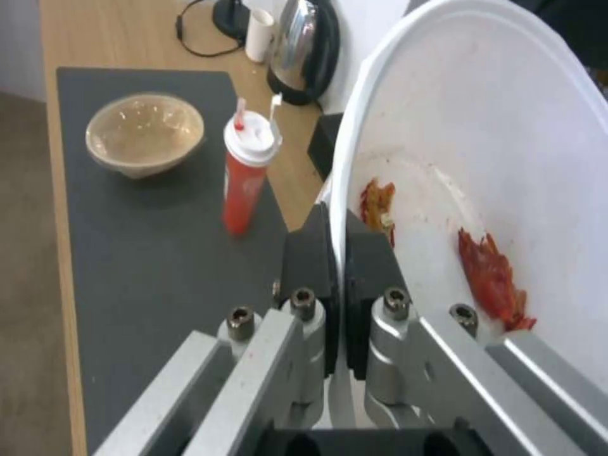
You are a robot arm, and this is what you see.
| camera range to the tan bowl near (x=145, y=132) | 64.9 centimeters |
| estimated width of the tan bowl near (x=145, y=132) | 15.5 centimeters |
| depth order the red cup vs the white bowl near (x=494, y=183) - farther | The red cup |
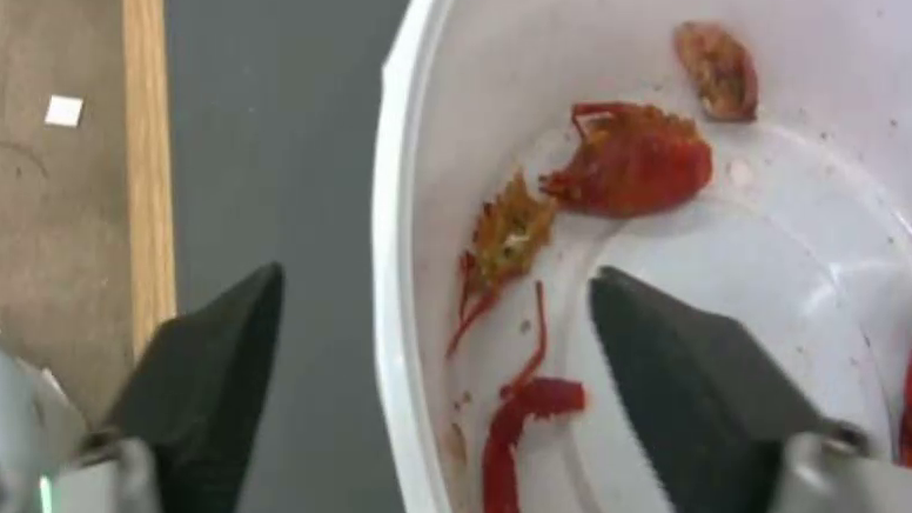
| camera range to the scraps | 19.5 centimeters |
